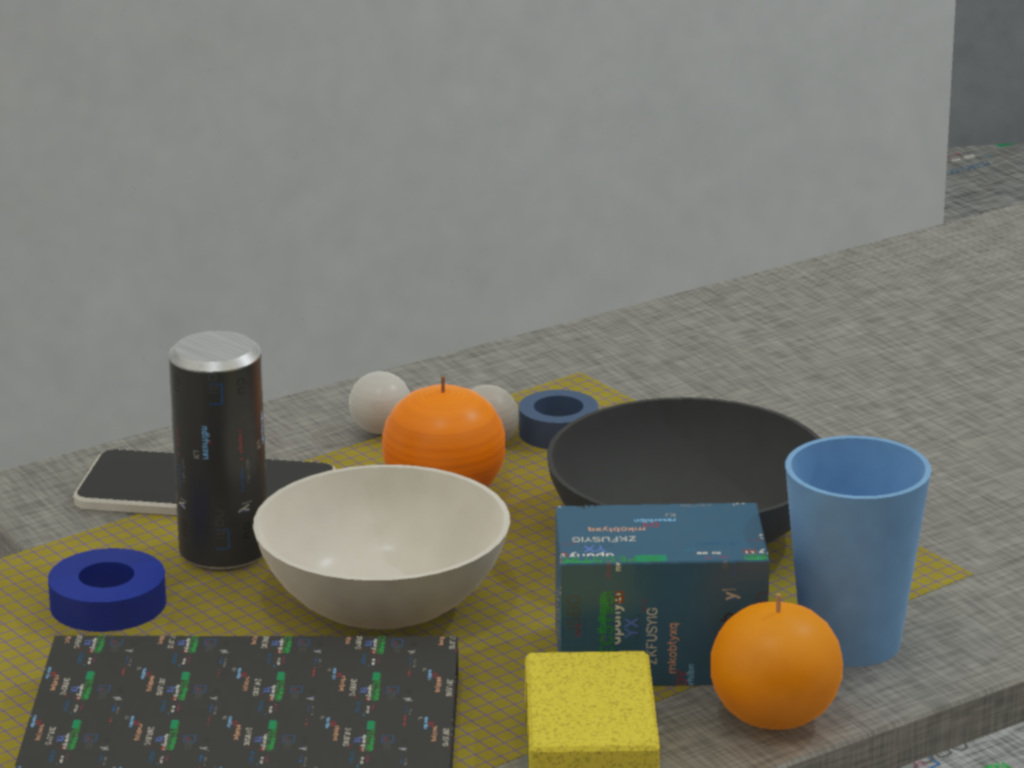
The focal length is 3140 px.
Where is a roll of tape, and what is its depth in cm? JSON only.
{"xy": [107, 589], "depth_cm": 177.5}
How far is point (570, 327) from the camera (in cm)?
216.4
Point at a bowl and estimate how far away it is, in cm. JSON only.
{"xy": [679, 456], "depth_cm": 193.0}
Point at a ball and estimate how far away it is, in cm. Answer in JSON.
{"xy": [376, 400], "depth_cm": 198.3}
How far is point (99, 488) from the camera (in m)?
1.918
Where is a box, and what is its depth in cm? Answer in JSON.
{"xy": [657, 581], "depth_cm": 168.3}
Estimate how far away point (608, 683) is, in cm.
163.9
